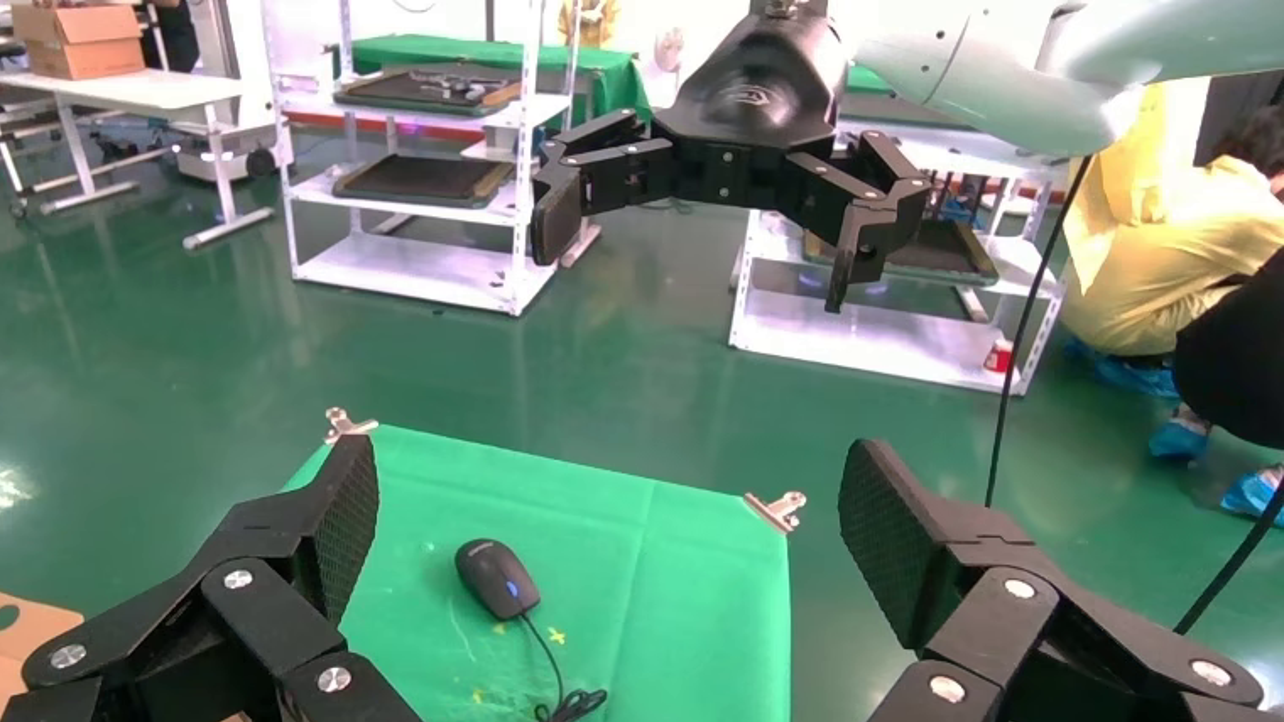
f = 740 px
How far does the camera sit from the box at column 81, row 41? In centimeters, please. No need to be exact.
The camera is 280 centimeters from the box at column 81, row 41.

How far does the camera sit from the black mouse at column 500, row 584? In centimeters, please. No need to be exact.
The camera is 71 centimeters from the black mouse at column 500, row 584.

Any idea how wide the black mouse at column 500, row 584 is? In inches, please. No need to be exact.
Best guess: 2 inches.

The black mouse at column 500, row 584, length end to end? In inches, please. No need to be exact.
around 4 inches

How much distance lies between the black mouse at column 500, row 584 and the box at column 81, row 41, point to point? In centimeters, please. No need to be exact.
320 centimeters or so.

